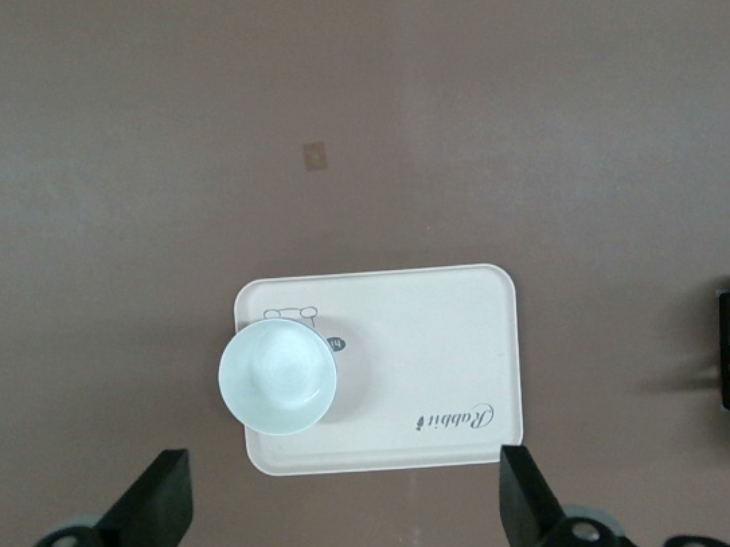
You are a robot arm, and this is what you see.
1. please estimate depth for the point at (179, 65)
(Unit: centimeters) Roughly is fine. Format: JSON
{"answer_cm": 57}
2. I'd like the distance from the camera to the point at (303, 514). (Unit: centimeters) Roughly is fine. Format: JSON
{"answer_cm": 60}
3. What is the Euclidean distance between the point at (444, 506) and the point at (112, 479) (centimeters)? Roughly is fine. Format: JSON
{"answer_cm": 38}
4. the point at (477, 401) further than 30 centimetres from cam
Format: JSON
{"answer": true}
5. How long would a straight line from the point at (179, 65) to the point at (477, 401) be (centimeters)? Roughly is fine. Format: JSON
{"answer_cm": 49}
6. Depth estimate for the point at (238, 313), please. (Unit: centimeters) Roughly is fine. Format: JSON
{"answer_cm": 58}
